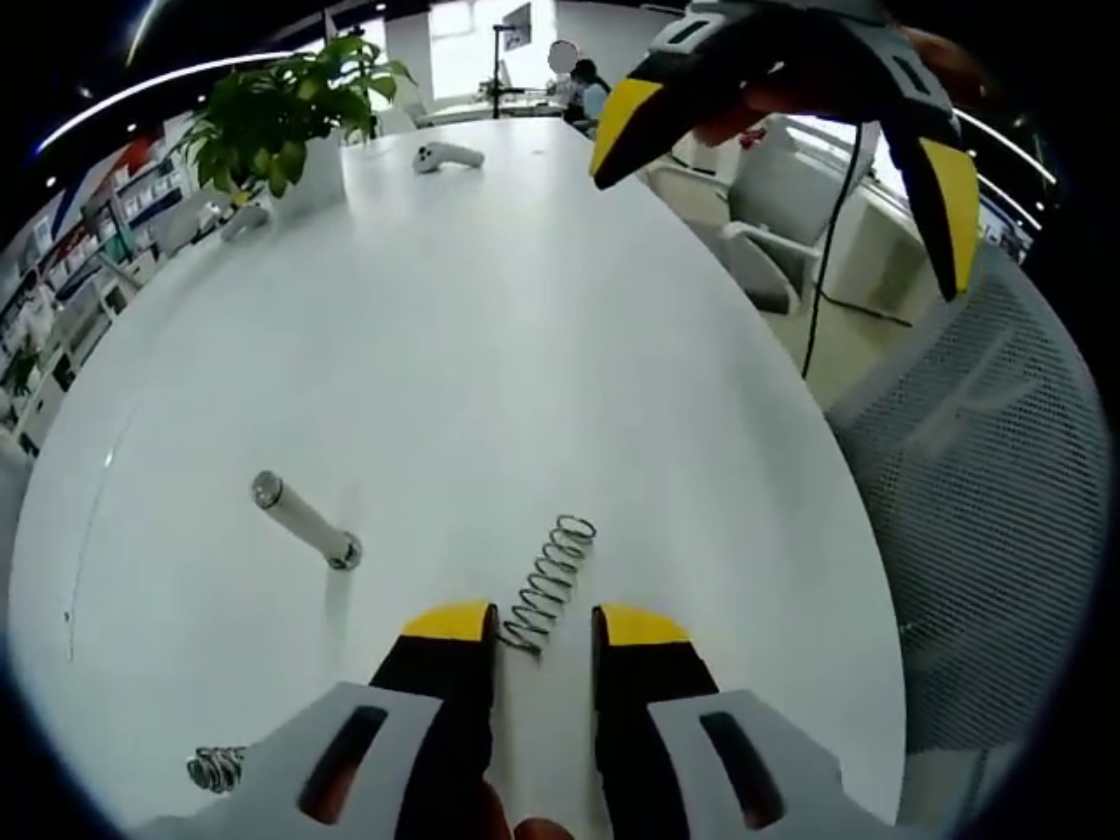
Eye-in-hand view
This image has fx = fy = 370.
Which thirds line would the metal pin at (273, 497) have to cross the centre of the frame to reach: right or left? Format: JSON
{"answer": "right"}

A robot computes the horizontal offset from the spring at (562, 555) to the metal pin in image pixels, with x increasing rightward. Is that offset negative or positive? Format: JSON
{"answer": "negative"}

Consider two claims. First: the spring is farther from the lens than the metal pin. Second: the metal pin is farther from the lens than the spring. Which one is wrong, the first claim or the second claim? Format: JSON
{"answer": "the second claim"}

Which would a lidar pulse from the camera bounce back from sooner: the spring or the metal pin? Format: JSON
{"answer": "the metal pin"}

